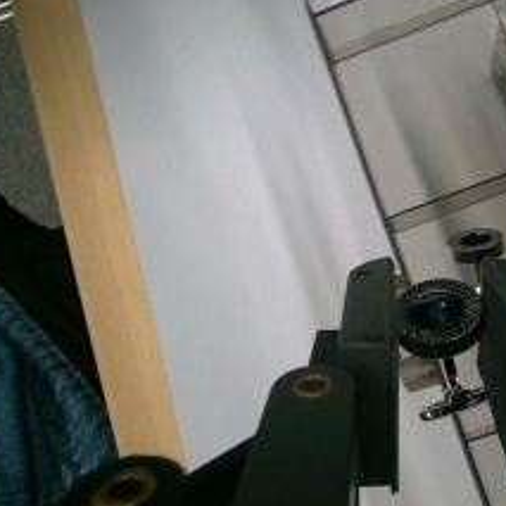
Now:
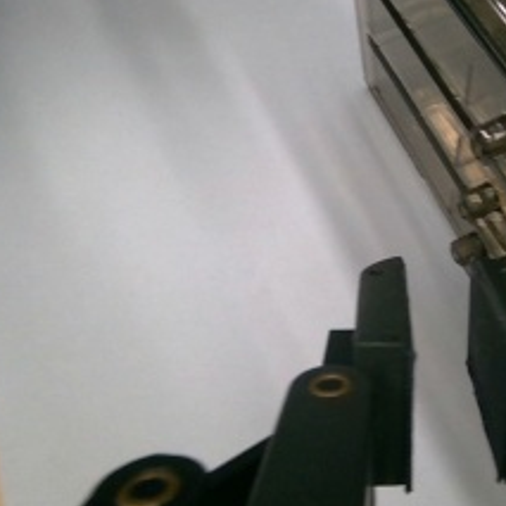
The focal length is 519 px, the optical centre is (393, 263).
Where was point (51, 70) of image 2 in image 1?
[194, 27]
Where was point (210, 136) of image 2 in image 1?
[342, 111]
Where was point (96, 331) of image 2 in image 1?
[243, 282]
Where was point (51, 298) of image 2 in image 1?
[204, 248]
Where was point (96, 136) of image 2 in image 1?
[238, 100]
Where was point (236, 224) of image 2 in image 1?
[364, 199]
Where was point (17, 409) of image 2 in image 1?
[182, 340]
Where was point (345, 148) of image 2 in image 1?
[466, 136]
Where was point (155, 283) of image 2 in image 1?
[293, 246]
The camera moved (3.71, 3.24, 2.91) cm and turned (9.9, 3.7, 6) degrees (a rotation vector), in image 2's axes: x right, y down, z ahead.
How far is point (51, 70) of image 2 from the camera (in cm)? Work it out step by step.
In image 1: (194, 27)
Lens distortion: small
Without the rotation = (194, 27) rotated by (-9.9, -3.7, -6) degrees = (149, 146)
Disparity in x = 149 - 51 = 98 px
Pixels from centre = 149 - 393 = -244 px
Depth = (focal length × move right - pixels from centre × move ahead) / disparity = (519 × 3.71 - (-244) × 2.91) / 98 = (1925.49 - (-710.04)) / 98 = 2635.53 / 98 = 26.9 cm
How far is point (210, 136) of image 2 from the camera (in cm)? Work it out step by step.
In image 1: (342, 111)
Lens distortion: small
Without the rotation = (342, 111) rotated by (-9.9, -3.7, -6) degrees = (300, 211)
Disparity in x = 300 - 210 = 90 px
Pixels from centre = 300 - 393 = -93 px
Depth = (focal length × move right - pixels from centre × move ahead) / disparity = (519 × 3.71 - (-93) × 2.91) / 90 = (1925.49 - (-270.63)) / 90 = 2196.12 / 90 = 24.4 cm
